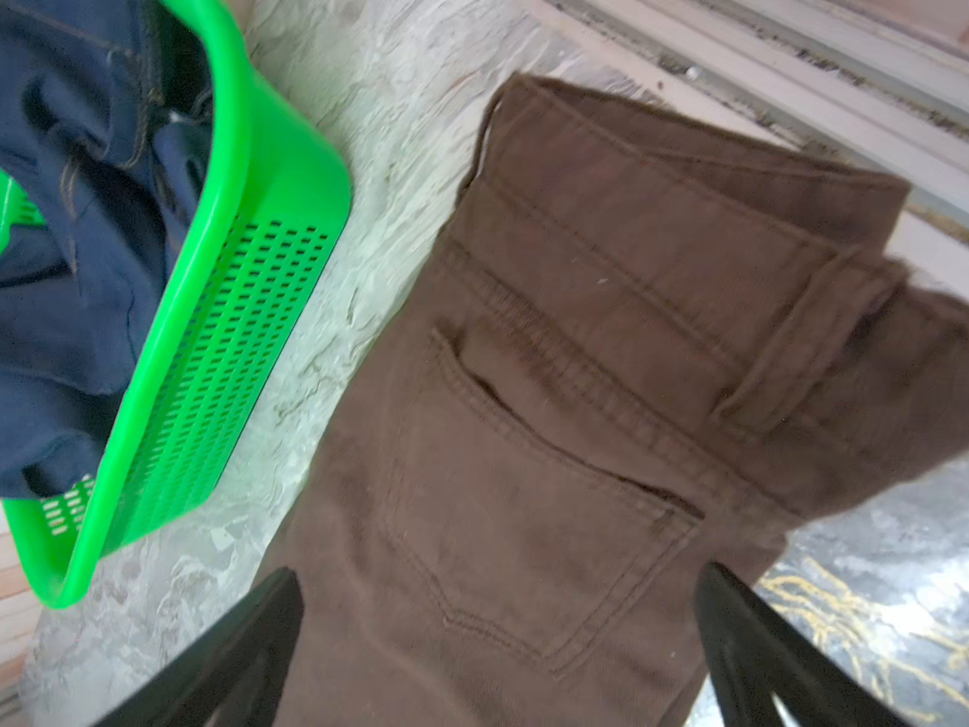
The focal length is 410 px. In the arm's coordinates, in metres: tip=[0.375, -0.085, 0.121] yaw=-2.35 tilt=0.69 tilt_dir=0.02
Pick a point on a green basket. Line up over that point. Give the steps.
Green basket: pixel (277, 192)
Going straight down, the gripper lands at: (584, 494)
Offset right in the picture ≈ -0.141 m
Offset up in the picture ≈ 0.125 m
Picture right, in the arm's axes = (cos(yaw), sin(yaw)) = (cos(-2.35), sin(-2.35)) = (-0.703, -0.711)
Picture up, in the arm's axes = (-sin(yaw), cos(yaw)) = (0.711, -0.703)
Move = offset right × picture right + offset up × picture up = -0.141 × (-0.703, -0.711) + 0.125 × (0.711, -0.703) = (0.188, 0.012) m
Target = tip + move = (0.375, -0.085) + (0.188, 0.012) = (0.563, -0.073) m
Length of the move = √(0.188² + 0.012²) = 0.188 m
Lined up before the move (within 0.02 m)? 0.188 ≥ 0.02, so no
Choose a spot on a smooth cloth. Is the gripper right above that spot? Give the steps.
Smooth cloth: pixel (76, 84)
Going straight down, the gripper lands at: (584, 494)
Offset right in the picture ≈ -0.265 m
Offset up in the picture ≈ 0.193 m
Picture right, in the arm's axes = (cos(yaw), sin(yaw)) = (cos(-2.35), sin(-2.35)) = (-0.703, -0.711)
Picture up, in the arm's axes = (-sin(yaw), cos(yaw)) = (0.711, -0.703)
Move = offset right × picture right + offset up × picture up = -0.265 × (-0.703, -0.711) + 0.193 × (0.711, -0.703) = (0.324, 0.053) m
Target = tip + move = (0.375, -0.085) + (0.324, 0.053) = (0.699, -0.032) m
Length of the move = √(0.324² + 0.053²) = 0.328 m
Lined up (within 0.02 m)? 0.328 ≥ 0.02, so no
